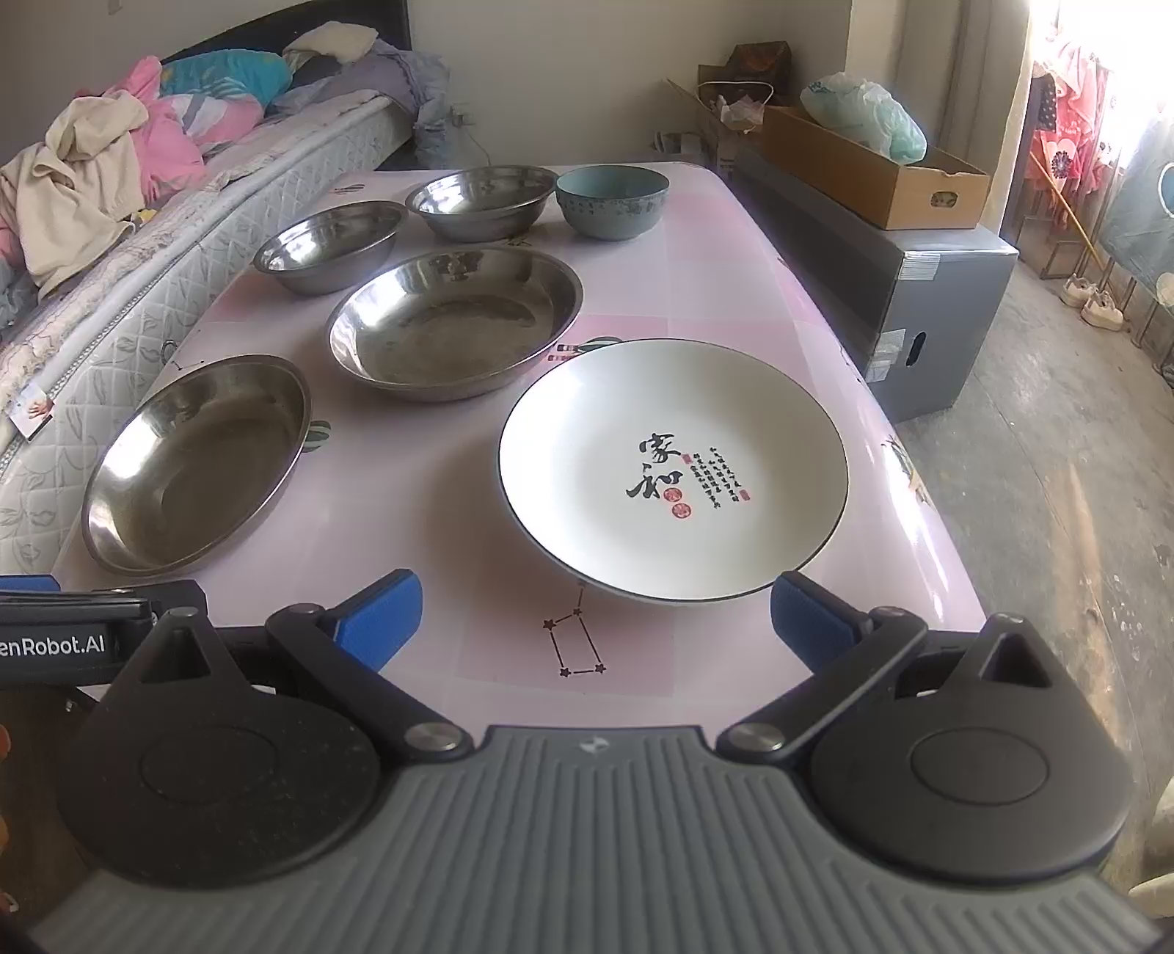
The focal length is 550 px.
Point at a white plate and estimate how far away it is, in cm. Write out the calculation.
Position in the image: (674, 472)
Edge pixels: (499, 456), (847, 485)
Span in pixels = sqrt((847 - 499)^2 + (485 - 456)^2) = 349 px
Actual span ≈ 18.4 cm
Distance from the camera = focal length * actual span / span in pixels = 550 * 18.4 / 349 = 29.0 cm
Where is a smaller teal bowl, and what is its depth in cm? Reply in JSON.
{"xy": [609, 203], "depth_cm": 47.9}
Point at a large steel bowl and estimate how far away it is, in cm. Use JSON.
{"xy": [446, 326], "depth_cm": 43.0}
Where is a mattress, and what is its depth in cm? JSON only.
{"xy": [185, 253], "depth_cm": 69.6}
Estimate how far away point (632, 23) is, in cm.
150.8
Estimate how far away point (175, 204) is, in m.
0.719
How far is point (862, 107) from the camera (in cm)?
80.0
